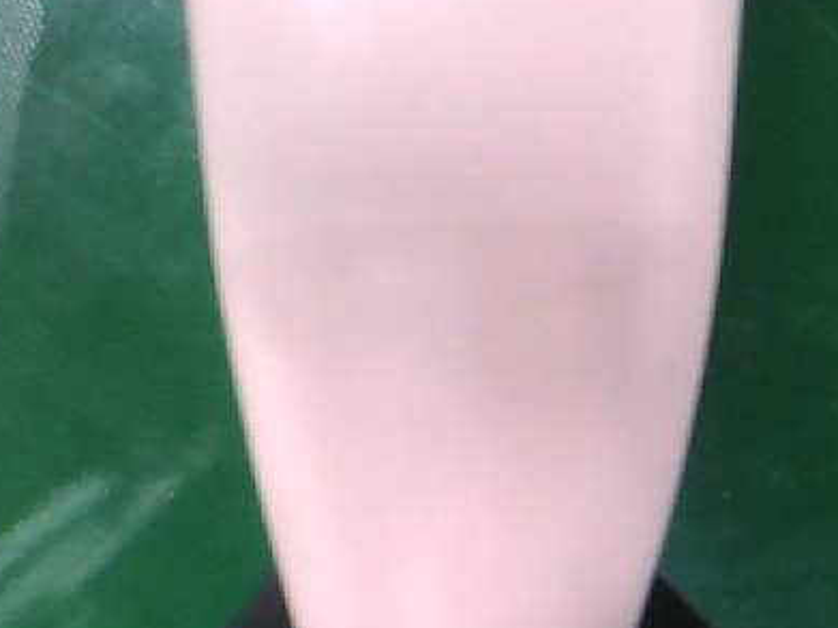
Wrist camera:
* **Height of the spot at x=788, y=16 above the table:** 0.0 inches
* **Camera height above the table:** 7.3 inches
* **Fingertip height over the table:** 3.1 inches
